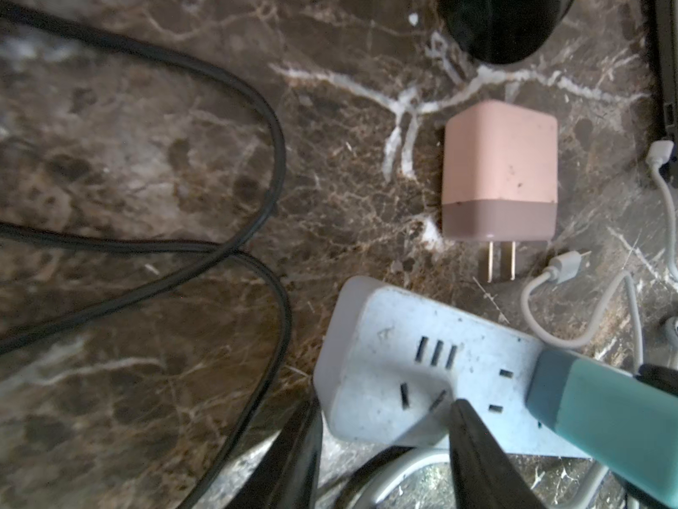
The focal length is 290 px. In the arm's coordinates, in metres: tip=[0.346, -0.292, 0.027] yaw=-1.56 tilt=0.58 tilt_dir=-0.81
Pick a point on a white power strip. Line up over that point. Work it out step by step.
White power strip: pixel (409, 354)
Going straight down, the gripper lands at: (382, 415)
Gap right in the picture ~ 0.004 m
Gap up in the picture ~ 0.023 m
Picture right, in the arm's axes = (cos(yaw), sin(yaw)) = (cos(-1.56), sin(-1.56)) = (0.011, -1.000)
Picture up, in the arm's axes = (-sin(yaw), cos(yaw)) = (1.000, 0.011)
Move = gap right * picture right + gap up * picture up = 0.004 * (0.011, -1.000) + 0.023 * (1.000, 0.011) = (0.023, -0.004) m
Target = tip + move = (0.346, -0.292) + (0.023, -0.004) = (0.369, -0.296) m
Length of the move = sqrt(0.023**2 + (-0.004)**2) = 0.023 m
Lined up to begin with (within 0.02 m)? 0.023 >= 0.02, so no
